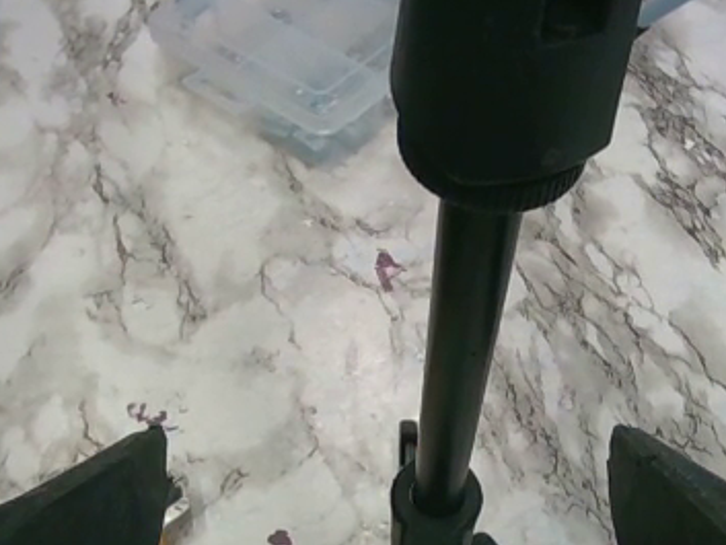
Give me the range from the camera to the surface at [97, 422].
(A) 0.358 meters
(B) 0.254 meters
(A) 0.358 meters
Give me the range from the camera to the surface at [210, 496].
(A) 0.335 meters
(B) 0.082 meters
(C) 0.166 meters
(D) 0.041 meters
(A) 0.335 meters
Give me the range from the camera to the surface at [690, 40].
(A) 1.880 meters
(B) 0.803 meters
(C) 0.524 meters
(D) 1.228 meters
(C) 0.524 meters
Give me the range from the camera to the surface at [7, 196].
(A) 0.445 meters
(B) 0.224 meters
(A) 0.445 meters
